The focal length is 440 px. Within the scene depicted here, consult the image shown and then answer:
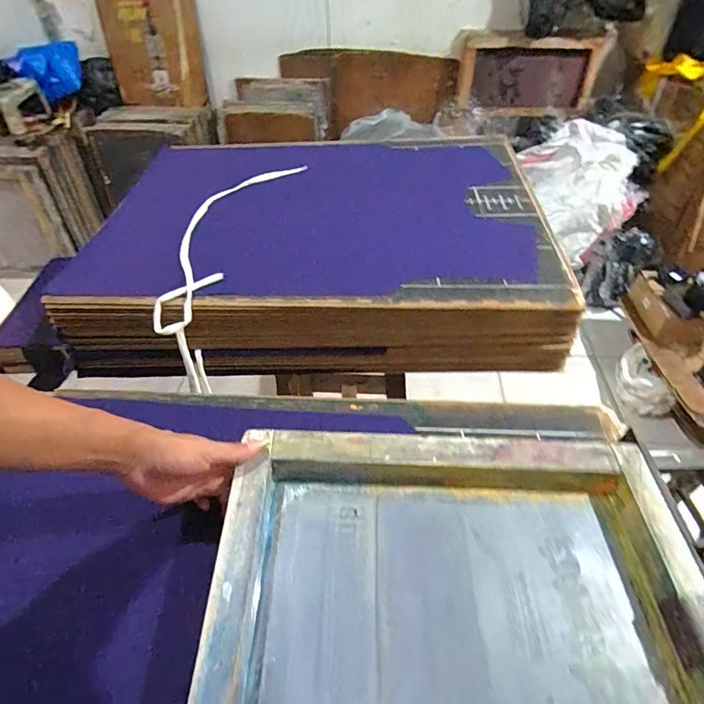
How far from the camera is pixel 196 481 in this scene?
48.9 cm

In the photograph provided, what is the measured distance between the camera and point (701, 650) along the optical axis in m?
0.391

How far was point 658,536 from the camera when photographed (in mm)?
458

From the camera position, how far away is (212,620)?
39.3 centimetres

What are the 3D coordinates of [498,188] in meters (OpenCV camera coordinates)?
(0.289, -0.323, 0.867)

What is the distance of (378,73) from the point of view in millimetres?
2243

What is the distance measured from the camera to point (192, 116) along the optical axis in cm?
221.6

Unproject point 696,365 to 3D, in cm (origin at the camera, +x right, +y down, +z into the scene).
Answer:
(115.8, 4.4, 147.4)

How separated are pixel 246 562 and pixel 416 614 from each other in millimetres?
173

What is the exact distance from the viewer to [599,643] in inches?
16.48

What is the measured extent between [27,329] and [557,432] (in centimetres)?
171.0

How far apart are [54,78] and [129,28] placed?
0.465 m

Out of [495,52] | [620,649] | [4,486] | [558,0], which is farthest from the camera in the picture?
[495,52]

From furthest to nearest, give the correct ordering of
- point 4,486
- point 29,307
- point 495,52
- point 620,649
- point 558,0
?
point 495,52, point 558,0, point 29,307, point 4,486, point 620,649

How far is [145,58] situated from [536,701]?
281.0 centimetres

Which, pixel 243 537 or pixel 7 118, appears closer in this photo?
pixel 243 537

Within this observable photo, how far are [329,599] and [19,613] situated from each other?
0.326 meters

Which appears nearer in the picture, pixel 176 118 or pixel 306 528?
pixel 306 528

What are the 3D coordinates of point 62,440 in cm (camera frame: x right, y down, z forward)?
(-25.9, 7.9, 39.3)

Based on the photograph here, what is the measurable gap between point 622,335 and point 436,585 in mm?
1873

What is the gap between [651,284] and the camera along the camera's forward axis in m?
1.651

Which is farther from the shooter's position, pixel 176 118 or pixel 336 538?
pixel 176 118

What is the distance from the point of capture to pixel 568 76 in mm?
2078
